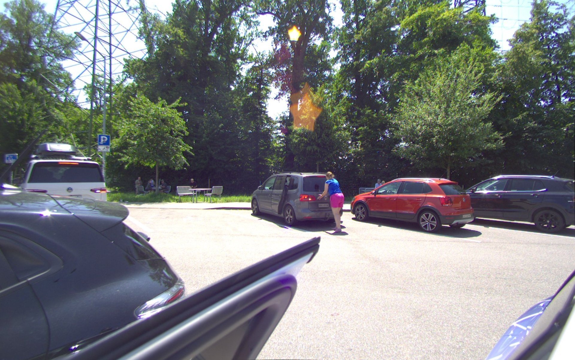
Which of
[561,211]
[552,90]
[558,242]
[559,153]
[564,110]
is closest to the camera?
[558,242]

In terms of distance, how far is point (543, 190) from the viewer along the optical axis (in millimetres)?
8563

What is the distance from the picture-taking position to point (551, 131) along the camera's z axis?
18315mm

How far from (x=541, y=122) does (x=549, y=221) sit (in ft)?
50.3

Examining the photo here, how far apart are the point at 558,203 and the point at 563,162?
52.1 ft

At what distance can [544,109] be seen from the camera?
2014 centimetres

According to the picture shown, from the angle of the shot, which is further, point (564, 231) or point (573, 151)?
point (573, 151)

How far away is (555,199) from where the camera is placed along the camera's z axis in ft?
27.2

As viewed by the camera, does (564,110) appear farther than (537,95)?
No

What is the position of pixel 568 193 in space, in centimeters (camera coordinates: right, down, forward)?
(778, 43, 813)

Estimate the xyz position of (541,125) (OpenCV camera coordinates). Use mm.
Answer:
(16561, -3160, 19084)

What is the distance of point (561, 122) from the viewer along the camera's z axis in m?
19.5

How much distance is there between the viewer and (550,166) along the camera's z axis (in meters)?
19.8

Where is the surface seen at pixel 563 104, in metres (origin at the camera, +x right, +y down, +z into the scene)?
(18.27, -4.52, 19.42)

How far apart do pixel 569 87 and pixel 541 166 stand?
8689 mm

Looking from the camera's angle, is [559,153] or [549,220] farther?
[559,153]

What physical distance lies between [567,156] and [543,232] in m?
16.2

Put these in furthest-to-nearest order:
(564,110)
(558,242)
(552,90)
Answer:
(552,90), (564,110), (558,242)

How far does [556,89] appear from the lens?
73.8ft

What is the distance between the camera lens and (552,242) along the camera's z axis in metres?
6.88

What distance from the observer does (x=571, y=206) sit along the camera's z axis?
808cm

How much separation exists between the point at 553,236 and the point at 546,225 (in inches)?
40.5

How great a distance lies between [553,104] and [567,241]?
21.9 metres
